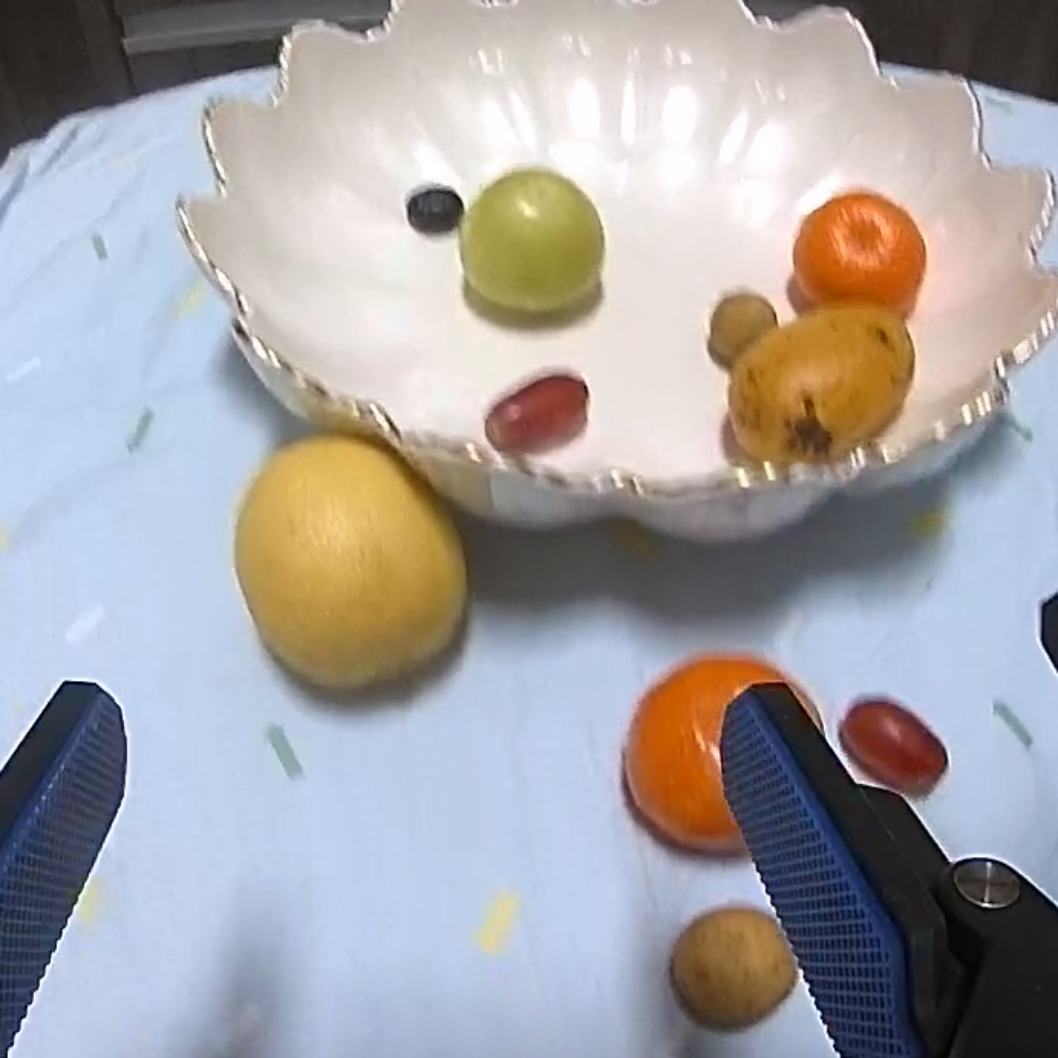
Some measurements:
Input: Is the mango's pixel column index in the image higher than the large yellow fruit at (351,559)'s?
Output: yes
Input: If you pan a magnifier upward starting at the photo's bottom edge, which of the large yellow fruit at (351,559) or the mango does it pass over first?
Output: the large yellow fruit
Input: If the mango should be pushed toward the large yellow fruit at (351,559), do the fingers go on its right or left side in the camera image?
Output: right
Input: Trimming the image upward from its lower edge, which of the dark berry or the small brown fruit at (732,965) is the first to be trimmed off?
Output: the small brown fruit
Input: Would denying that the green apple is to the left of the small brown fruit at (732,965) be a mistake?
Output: yes
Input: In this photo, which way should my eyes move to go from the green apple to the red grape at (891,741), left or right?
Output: right
